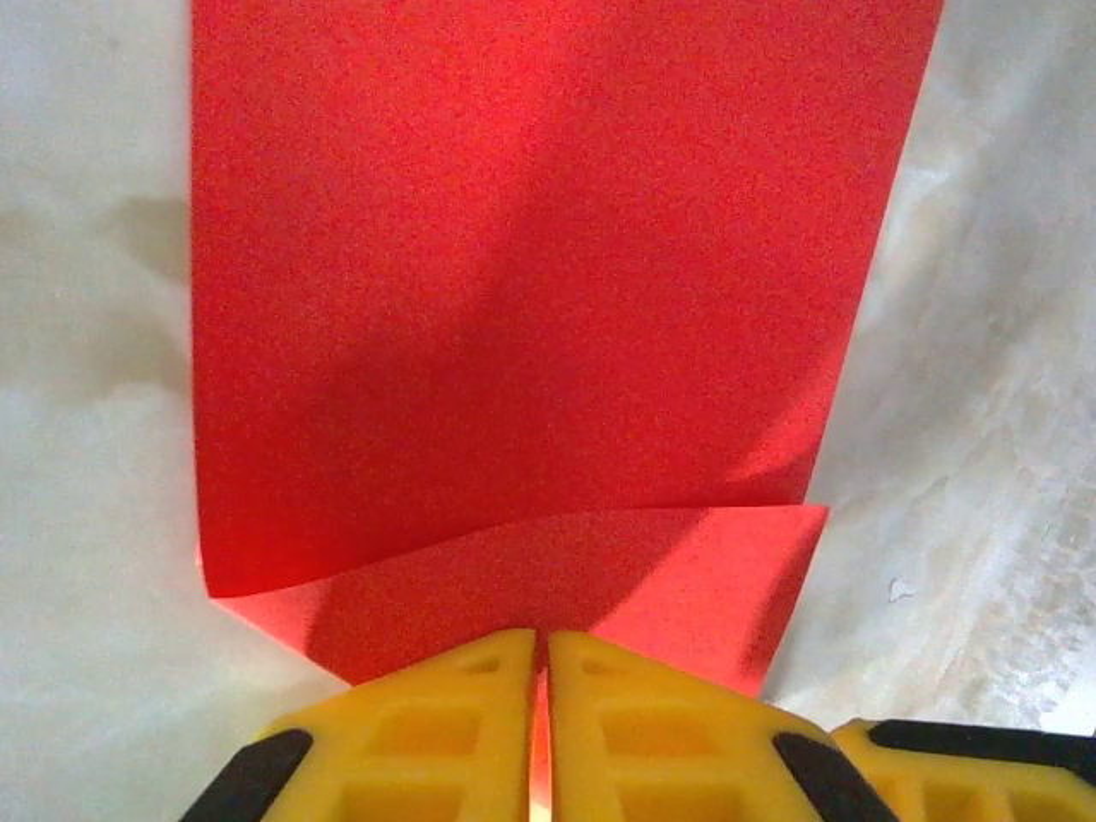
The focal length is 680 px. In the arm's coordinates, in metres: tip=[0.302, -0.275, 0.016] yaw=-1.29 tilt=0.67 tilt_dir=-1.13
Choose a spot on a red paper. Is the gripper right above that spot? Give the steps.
Red paper: pixel (531, 256)
Where the gripper would land: (533, 655)
Error right in the image: about -0.002 m
Error up in the image: about 0.056 m
Image right, in the arm's axes = (cos(yaw), sin(yaw)) = (cos(-1.29), sin(-1.29)) = (0.277, -0.961)
Image up, in the arm's axes = (-sin(yaw), cos(yaw)) = (0.961, 0.277)
Move = error right * image right + error up * image up = -0.002 * (0.277, -0.961) + 0.056 * (0.961, 0.277) = (0.053, 0.017) m
Target = tip + move = (0.302, -0.275) + (0.053, 0.017) = (0.355, -0.258) m
Length of the move = sqrt(0.053^2 + 0.017^2) = 0.056 m
Lined up (within 0.02 m)? 0.056 >= 0.02, so no
